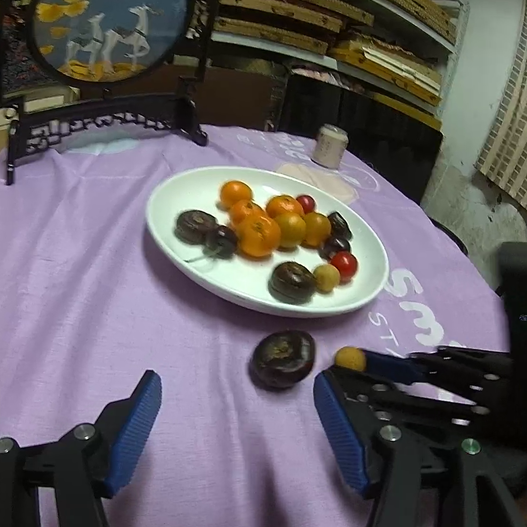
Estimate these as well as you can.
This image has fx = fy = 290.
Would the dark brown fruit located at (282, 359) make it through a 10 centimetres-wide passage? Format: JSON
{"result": true}

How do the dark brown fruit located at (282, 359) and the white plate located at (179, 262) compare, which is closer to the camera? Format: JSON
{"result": "dark brown fruit"}

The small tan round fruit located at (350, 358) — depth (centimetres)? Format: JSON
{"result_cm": 19.2}

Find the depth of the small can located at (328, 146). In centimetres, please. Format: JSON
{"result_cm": 53.8}

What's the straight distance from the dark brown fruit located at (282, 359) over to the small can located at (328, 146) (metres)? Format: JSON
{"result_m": 0.531}

